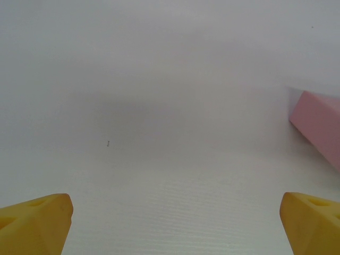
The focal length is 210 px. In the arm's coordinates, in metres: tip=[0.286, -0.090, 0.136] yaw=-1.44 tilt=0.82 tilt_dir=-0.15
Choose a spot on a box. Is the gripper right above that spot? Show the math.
Box: pixel (319, 128)
Spot straight below the gripper: (138, 200)
Offset right in the image ≈ 0.183 m
Offset up in the image ≈ 0.073 m
Image right, in the arm's axes = (cos(yaw), sin(yaw)) = (cos(-1.44), sin(-1.44)) = (0.130, -0.991)
Image up, in the arm's axes = (-sin(yaw), cos(yaw)) = (0.991, 0.130)
Move = offset right × image right + offset up × image up = 0.183 × (0.130, -0.991) + 0.073 × (0.991, 0.130) = (0.096, -0.172) m
Target = tip + move = (0.286, -0.090) + (0.096, -0.172) = (0.382, -0.262) m
Length of the move = √(0.096² + (-0.172)²) = 0.197 m
Lined up (within 0.02 m)? 0.197 ≥ 0.02, so no
